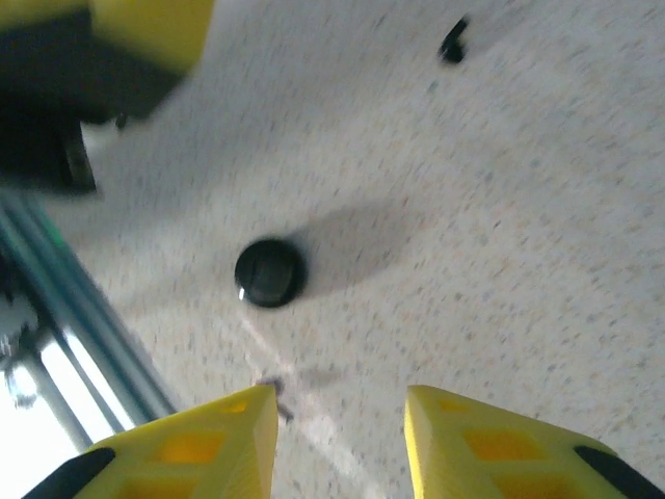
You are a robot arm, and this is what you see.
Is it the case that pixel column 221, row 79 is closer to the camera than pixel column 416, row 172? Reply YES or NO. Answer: NO
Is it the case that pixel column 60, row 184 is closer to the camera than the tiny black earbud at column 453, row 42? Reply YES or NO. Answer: YES
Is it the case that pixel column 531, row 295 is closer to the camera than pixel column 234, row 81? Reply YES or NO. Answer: YES
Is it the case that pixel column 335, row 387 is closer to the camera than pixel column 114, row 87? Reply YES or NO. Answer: NO
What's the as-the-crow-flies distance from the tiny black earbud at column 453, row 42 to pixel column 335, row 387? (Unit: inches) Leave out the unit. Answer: 9.1
